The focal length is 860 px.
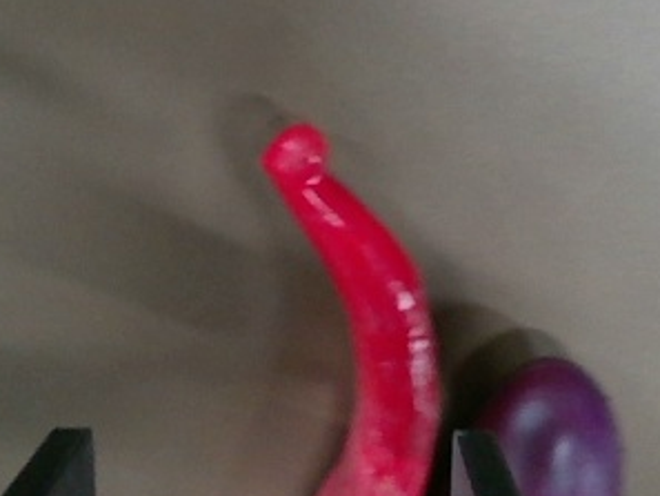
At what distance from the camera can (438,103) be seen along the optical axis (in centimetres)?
17.1

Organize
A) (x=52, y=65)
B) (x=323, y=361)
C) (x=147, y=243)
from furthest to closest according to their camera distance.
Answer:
(x=323, y=361), (x=147, y=243), (x=52, y=65)

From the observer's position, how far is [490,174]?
18.1 centimetres

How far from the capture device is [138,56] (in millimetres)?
158

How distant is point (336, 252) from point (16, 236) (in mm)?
64

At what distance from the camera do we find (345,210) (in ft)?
0.547

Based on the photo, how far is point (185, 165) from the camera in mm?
170

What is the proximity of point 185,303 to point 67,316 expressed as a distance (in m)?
0.025

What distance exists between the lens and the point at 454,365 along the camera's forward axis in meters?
0.205

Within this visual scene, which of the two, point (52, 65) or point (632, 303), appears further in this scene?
point (632, 303)

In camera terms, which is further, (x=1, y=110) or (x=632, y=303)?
(x=632, y=303)

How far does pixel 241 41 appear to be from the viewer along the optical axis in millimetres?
159

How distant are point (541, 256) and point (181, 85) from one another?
0.288 ft

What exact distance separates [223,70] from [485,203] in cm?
6.3

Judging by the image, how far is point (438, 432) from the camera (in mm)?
211

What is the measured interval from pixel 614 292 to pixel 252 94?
0.316 feet

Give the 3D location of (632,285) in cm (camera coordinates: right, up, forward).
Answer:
(6.9, -0.8, 20.0)

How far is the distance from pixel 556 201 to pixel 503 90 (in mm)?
30

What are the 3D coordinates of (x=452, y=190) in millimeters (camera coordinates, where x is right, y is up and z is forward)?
(26, 12, 181)

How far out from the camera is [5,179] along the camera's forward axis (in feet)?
0.547

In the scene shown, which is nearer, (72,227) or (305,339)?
(72,227)

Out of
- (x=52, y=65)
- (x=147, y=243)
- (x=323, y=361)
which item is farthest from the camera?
(x=323, y=361)

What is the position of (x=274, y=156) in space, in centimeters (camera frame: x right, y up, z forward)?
(-1.1, 1.8, 16.4)
